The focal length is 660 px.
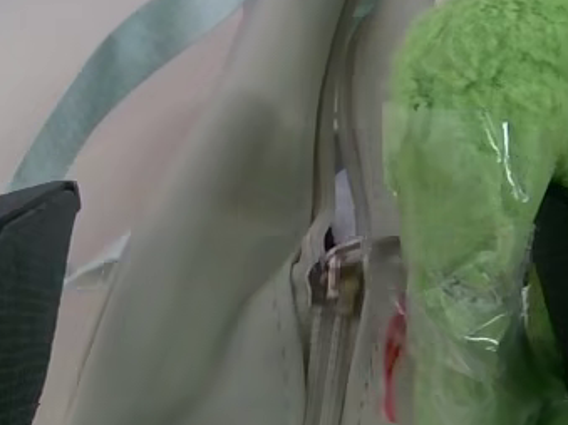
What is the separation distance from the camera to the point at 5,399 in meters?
0.073

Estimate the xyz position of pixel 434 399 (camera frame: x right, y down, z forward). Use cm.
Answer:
(1.9, 2.4, 8.9)

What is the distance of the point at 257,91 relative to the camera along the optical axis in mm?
157

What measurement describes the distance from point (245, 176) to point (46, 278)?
0.077 meters

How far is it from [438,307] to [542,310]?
19 millimetres

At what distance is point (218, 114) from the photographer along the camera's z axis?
155 mm

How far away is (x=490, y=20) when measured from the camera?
8.3 cm

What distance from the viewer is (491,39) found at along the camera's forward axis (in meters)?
0.082

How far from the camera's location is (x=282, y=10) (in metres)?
0.167

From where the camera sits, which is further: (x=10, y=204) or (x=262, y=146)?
(x=262, y=146)

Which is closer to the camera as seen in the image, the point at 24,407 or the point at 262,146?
the point at 24,407

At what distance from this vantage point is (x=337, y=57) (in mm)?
179

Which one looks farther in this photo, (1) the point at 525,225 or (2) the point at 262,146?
(2) the point at 262,146

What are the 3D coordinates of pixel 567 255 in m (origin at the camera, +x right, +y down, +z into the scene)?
(0.036, 0.005, 0.087)

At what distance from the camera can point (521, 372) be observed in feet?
0.287

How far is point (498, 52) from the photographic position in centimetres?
8.2

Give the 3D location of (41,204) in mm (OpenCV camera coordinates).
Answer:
(-32, -1, 86)

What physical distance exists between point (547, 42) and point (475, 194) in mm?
21

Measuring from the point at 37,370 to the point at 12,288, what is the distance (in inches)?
0.60
